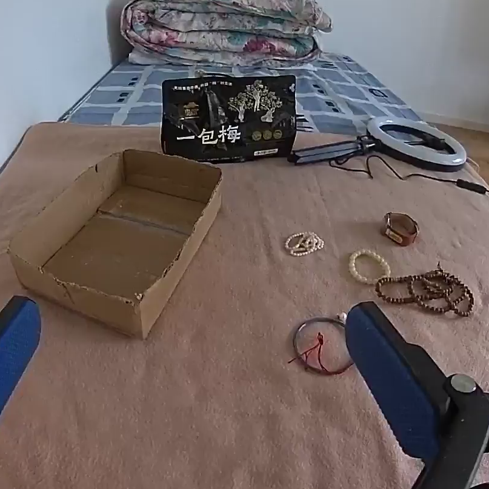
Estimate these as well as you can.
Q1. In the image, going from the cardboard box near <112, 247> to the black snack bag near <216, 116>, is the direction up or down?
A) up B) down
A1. A

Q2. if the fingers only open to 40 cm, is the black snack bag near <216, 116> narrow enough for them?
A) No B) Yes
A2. B

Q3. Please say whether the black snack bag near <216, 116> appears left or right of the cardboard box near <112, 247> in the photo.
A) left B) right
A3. B

